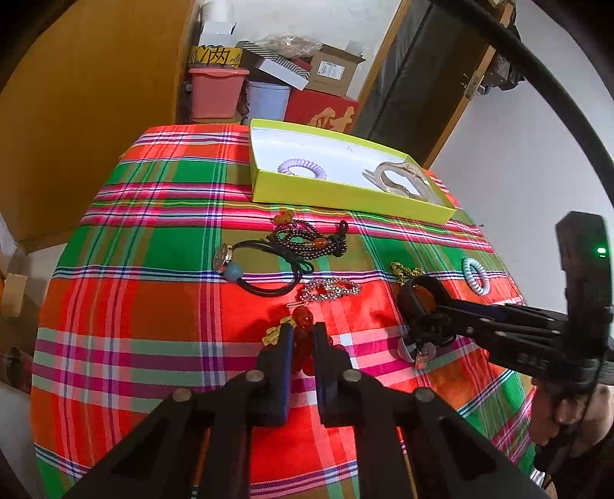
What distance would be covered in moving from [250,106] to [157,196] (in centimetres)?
85.5

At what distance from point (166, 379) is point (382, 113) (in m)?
2.04

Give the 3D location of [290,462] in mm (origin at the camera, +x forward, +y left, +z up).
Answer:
(95, 8, -105)

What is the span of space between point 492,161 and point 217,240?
1.99 metres

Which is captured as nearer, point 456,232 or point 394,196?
point 394,196

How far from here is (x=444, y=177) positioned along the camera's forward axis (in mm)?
1689

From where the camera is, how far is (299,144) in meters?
0.31

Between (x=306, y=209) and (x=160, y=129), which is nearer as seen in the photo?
(x=306, y=209)

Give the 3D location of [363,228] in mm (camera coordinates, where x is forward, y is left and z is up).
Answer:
(234, -60, 41)

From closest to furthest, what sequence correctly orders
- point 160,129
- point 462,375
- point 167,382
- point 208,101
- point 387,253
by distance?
point 167,382, point 462,375, point 387,253, point 160,129, point 208,101

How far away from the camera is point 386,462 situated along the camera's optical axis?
40 mm

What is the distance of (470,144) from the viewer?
136.4 cm

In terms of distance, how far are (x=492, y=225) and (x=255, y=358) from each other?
1954 millimetres

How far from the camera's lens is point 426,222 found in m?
0.29

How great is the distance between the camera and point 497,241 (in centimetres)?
134.2

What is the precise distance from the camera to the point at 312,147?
12.58 inches

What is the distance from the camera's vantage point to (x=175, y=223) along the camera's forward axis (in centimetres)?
17.0

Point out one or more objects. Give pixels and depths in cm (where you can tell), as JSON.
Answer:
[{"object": "red translucent bead bracelet", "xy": [302, 319]}, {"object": "red-green-pink plaid tablecloth", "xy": [153, 307], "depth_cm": 12.4}, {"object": "blue bead", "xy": [233, 272], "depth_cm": 15.0}]
